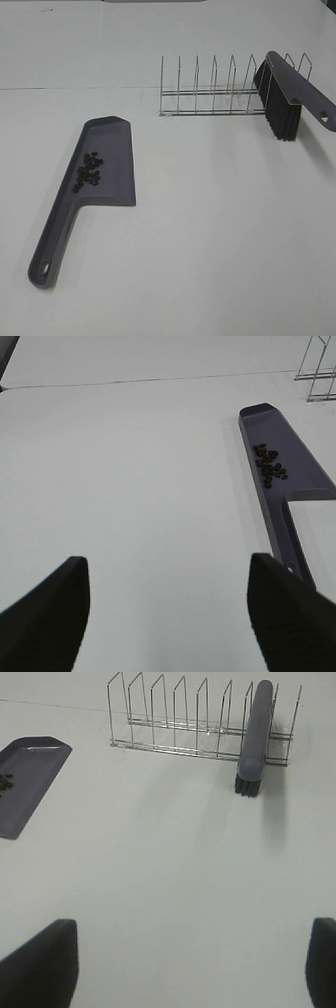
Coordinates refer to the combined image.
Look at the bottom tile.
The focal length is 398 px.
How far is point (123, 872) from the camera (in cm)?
47.5
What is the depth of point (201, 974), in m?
0.39
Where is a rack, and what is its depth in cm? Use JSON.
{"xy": [176, 717], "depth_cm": 74.3}
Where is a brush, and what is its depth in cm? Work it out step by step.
Pixel: (255, 732)
Edge pixels: (244, 735), (267, 740)
Size in pixels = sqrt((267 - 244)^2 + (740 - 735)^2) = 24 px
Real size: about 3.0 cm
Depth = focal length * real size / size in pixels = 398 * 3.0 / 24 = 49.8 cm
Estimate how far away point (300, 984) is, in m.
0.38
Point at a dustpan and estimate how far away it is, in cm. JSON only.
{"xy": [24, 785], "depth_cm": 58.9}
